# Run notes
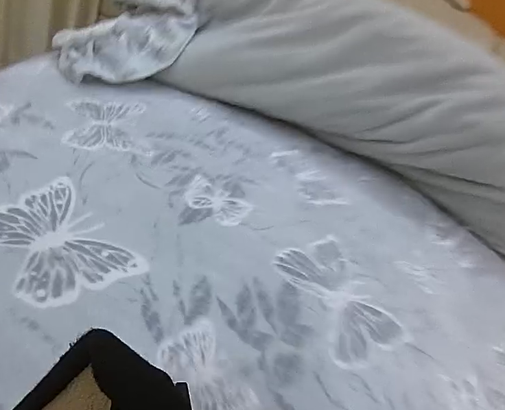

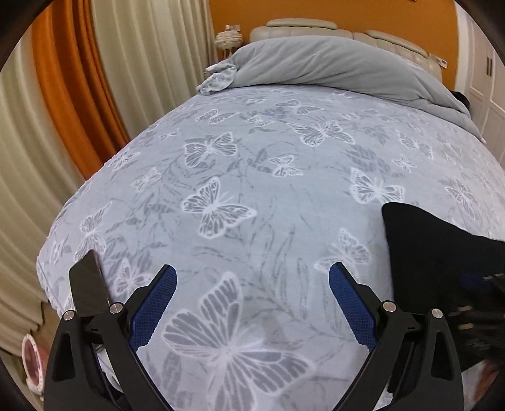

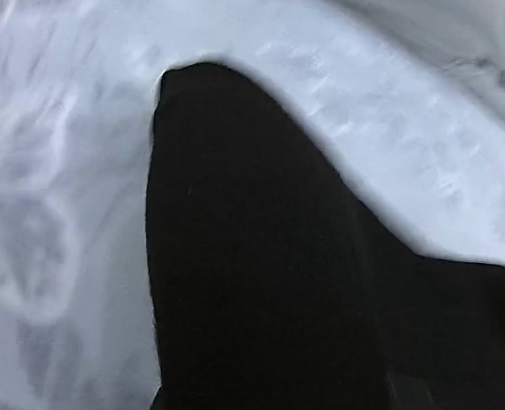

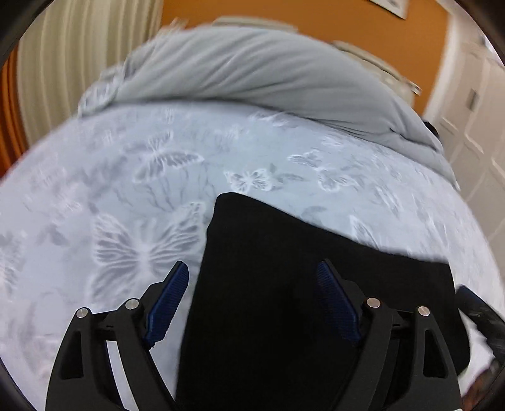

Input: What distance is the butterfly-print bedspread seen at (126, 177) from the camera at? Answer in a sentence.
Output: The camera is 23.5 centimetres from the butterfly-print bedspread seen at (126, 177).
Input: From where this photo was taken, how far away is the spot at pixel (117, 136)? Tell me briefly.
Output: Around 31.0 centimetres.
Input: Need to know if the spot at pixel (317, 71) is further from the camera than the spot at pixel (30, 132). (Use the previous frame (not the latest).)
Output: Yes.
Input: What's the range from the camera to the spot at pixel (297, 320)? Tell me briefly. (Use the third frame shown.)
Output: Close to 10.0 centimetres.
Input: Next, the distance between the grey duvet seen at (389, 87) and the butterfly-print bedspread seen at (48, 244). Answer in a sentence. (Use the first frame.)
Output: The distance is about 48.9 centimetres.
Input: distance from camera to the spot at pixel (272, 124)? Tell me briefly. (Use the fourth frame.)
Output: About 44.8 centimetres from the camera.
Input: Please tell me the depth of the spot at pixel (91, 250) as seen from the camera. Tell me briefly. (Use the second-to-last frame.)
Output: 16.6 centimetres, roughly.
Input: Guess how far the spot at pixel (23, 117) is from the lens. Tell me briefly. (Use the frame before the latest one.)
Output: About 18.5 centimetres.
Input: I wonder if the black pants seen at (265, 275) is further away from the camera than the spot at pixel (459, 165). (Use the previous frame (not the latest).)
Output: No.
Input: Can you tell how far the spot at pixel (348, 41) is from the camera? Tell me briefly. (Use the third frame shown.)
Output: Somewhere near 48.1 centimetres.
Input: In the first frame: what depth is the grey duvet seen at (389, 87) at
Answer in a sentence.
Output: The camera is 57.0 centimetres from the grey duvet seen at (389, 87).
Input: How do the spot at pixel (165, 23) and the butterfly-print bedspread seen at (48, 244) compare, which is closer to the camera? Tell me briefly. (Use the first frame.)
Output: The butterfly-print bedspread seen at (48, 244), it seems.
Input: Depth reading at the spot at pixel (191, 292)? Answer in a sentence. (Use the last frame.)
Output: It's about 15.5 centimetres away.
